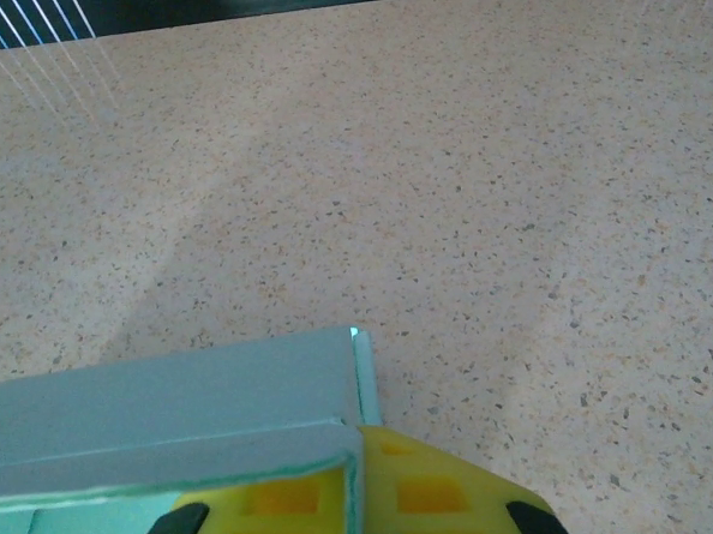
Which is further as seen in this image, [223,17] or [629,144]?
[223,17]

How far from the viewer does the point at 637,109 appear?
302 millimetres

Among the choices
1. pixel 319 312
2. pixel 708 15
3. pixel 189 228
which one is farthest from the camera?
pixel 708 15

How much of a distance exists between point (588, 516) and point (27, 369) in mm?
265

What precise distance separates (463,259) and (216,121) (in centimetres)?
21.4

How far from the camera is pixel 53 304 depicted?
0.258 m

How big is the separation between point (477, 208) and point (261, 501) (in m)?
0.225

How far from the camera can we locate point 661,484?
174mm

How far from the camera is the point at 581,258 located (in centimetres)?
23.9

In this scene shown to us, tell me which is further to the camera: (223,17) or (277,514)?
(223,17)

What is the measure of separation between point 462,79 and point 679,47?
0.154 meters

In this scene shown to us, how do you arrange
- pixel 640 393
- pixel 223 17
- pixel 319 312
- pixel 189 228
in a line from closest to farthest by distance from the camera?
pixel 640 393 → pixel 319 312 → pixel 189 228 → pixel 223 17

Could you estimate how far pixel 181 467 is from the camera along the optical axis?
71 millimetres

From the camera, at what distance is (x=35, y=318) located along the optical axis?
9.97 inches

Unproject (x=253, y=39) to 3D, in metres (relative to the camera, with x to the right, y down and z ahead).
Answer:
(-0.090, -0.200, 0.414)

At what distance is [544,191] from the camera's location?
0.269 meters

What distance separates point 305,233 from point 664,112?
0.238 m

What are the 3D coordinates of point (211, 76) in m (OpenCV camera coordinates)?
(-0.118, -0.156, 0.384)

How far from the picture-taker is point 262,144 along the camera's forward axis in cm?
32.3

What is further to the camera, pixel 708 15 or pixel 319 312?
pixel 708 15

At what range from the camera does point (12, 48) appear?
458mm

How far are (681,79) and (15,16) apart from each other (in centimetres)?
56.2

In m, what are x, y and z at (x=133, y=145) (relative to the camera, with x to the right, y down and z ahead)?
(-0.162, -0.088, 0.338)
